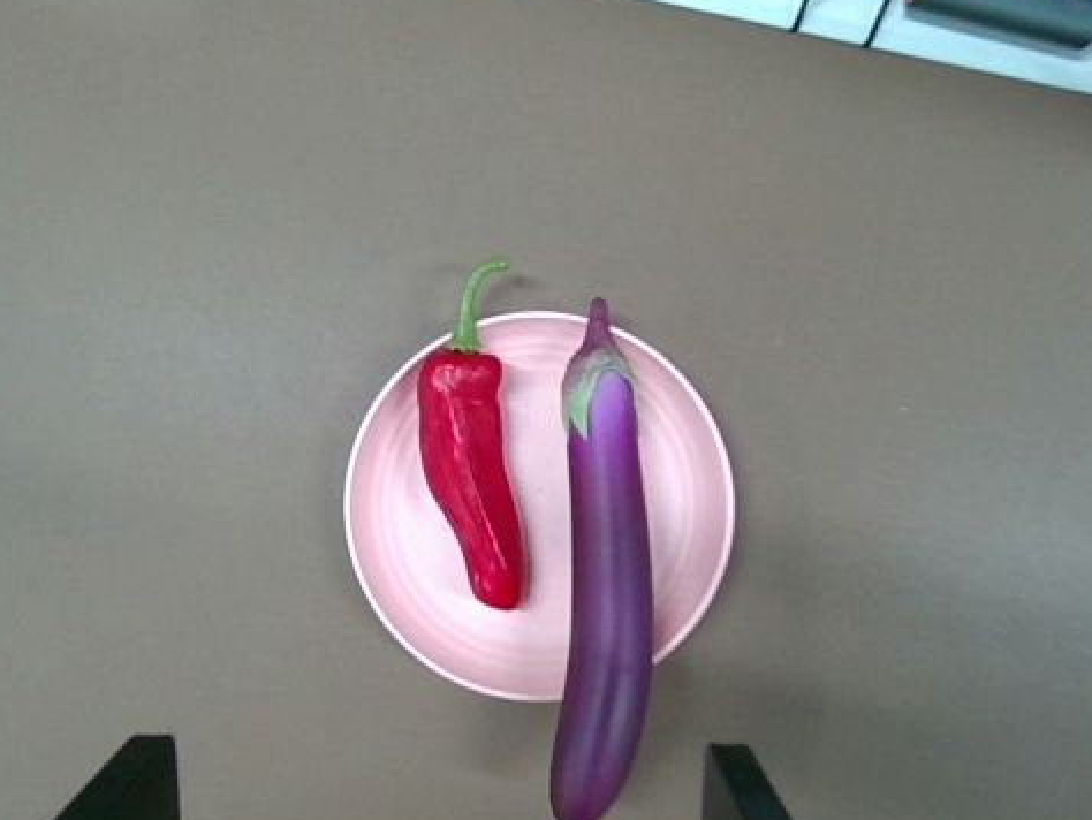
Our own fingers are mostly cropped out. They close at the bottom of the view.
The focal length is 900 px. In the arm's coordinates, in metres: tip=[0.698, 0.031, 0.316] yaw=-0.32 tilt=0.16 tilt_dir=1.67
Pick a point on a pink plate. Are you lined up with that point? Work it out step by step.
Pink plate: pixel (507, 655)
Spot straight below the gripper: (520, 608)
Gap right in the image: about -0.008 m
Gap up in the image: about -0.024 m
Image right, in the arm's axes = (cos(yaw), sin(yaw)) = (cos(-0.32), sin(-0.32)) = (0.949, -0.315)
Image up, in the arm's axes = (-sin(yaw), cos(yaw)) = (0.315, 0.949)
Move = gap right * image right + gap up * image up = -0.008 * (0.949, -0.315) + (-0.024) * (0.315, 0.949) = (-0.015, -0.020) m
Target = tip + move = (0.698, 0.031) + (-0.015, -0.020) = (0.683, 0.011) m
Distance to move = sqrt((-0.015)^2 + (-0.020)^2) = 0.025 m
Lined up (within 0.02 m)? 0.025 >= 0.02, so no
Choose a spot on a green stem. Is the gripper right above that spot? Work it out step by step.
Green stem: pixel (461, 342)
Spot straight below the gripper: (520, 608)
Gap right in the image: about -0.024 m
Gap up in the image: about 0.136 m
Image right, in the arm's axes = (cos(yaw), sin(yaw)) = (cos(-0.32), sin(-0.32)) = (0.949, -0.315)
Image up, in the arm's axes = (-sin(yaw), cos(yaw)) = (0.315, 0.949)
Move = gap right * image right + gap up * image up = -0.024 * (0.949, -0.315) + 0.136 * (0.315, 0.949) = (0.020, 0.137) m
Target = tip + move = (0.698, 0.031) + (0.020, 0.137) = (0.718, 0.168) m
Distance to move = sqrt(0.020^2 + 0.137^2) = 0.138 m
Lined up (within 0.02 m)? 0.138 >= 0.02, so no
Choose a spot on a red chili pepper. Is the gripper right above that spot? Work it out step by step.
Red chili pepper: pixel (461, 457)
Spot straight below the gripper: (520, 608)
Gap right in the image: about -0.025 m
Gap up in the image: about 0.079 m
Image right, in the arm's axes = (cos(yaw), sin(yaw)) = (cos(-0.32), sin(-0.32)) = (0.949, -0.315)
Image up, in the arm's axes = (-sin(yaw), cos(yaw)) = (0.315, 0.949)
Move = gap right * image right + gap up * image up = -0.025 * (0.949, -0.315) + 0.079 * (0.315, 0.949) = (0.001, 0.083) m
Target = tip + move = (0.698, 0.031) + (0.001, 0.083) = (0.699, 0.114) m
Distance to move = sqrt(0.001^2 + 0.083^2) = 0.083 m
Lined up (within 0.02 m)? 0.083 >= 0.02, so no
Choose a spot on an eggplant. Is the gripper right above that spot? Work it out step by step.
Eggplant: pixel (611, 653)
Spot straight below the gripper: (520, 608)
Gap right in the image: about 0.044 m
Gap up in the image: about -0.014 m
Image right, in the arm's axes = (cos(yaw), sin(yaw)) = (cos(-0.32), sin(-0.32)) = (0.949, -0.315)
Image up, in the arm's axes = (-sin(yaw), cos(yaw)) = (0.315, 0.949)
Move = gap right * image right + gap up * image up = 0.044 * (0.949, -0.315) + (-0.014) * (0.315, 0.949) = (0.037, -0.027) m
Target = tip + move = (0.698, 0.031) + (0.037, -0.027) = (0.735, 0.004) m
Distance to move = sqrt(0.037^2 + (-0.027)^2) = 0.046 m
Lined up (within 0.02 m)? 0.046 >= 0.02, so no
